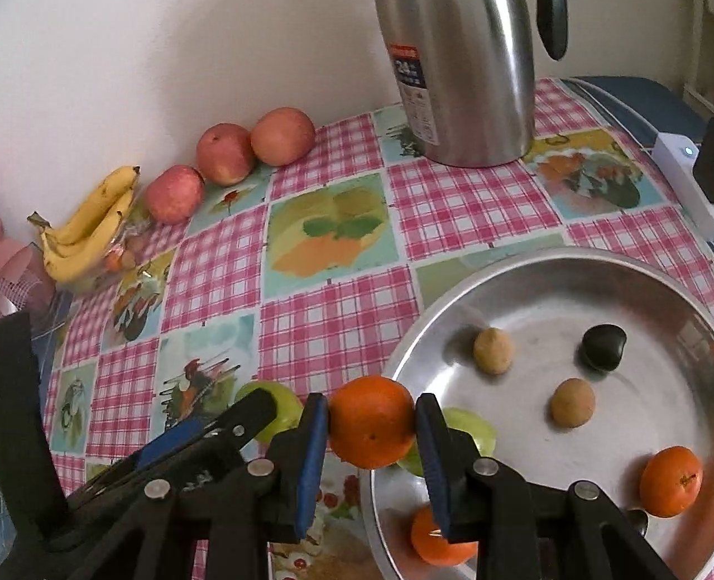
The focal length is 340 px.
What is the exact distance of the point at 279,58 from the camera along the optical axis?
33.1cm

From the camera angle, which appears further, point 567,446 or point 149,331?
point 149,331

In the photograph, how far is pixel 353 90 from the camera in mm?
375

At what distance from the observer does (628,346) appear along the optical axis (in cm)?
16.3

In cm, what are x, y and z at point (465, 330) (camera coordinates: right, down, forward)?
(6.4, 2.4, 19.4)

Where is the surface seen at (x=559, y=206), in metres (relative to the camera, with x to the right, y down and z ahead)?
(0.159, -0.069, 0.233)

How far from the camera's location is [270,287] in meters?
0.281

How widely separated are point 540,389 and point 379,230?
0.560 ft

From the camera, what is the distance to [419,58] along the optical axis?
21.6 centimetres

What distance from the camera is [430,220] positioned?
26.2 cm

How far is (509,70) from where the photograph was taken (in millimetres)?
210

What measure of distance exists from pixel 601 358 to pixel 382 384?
133 millimetres

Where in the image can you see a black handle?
(552, 8)

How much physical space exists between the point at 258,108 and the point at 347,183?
7.13 inches

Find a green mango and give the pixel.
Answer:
(473, 426)

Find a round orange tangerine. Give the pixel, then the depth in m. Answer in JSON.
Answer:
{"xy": [371, 422], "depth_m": 0.113}

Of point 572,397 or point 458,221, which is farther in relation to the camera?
point 458,221

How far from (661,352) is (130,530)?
0.260 meters

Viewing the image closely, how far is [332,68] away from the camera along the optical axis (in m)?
0.350

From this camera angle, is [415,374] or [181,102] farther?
[181,102]
